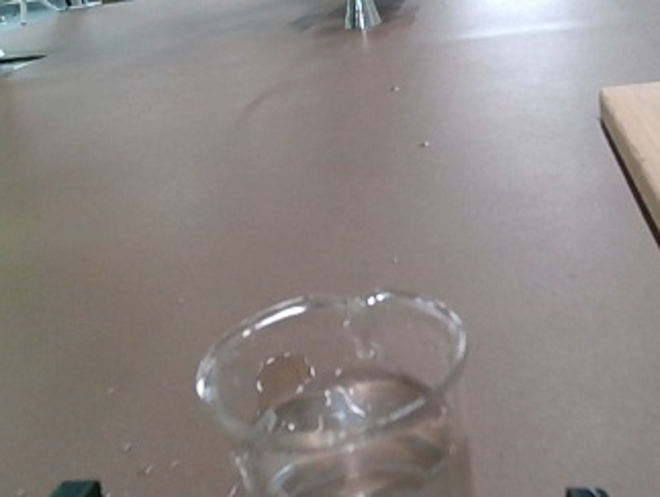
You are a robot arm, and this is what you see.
Input: i need the depth for the spot at 278,236
Use m. Leave out the unit.
Output: 0.355
Input: the spot at 456,174 vs the spot at 499,387, which is further away
Output: spot at 456,174
Input: Which has the larger depth value, the spot at 577,54 or the spot at 135,334?
Output: spot at 577,54
Input: Work out how far the spot at 605,320 is from the camera's viewpoint. Use m. Leave out the unit.
Output: 0.249
Input: Along the viewing direction, how far away is the spot at 622,31? Use m. Leave out the unit.
Output: 0.643
